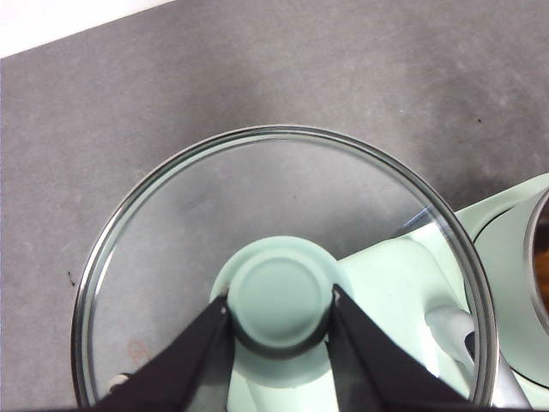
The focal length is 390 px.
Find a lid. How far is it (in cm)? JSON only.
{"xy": [254, 205], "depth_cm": 39.5}
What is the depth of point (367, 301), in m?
0.287
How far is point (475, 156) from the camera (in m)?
0.418
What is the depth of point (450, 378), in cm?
27.1
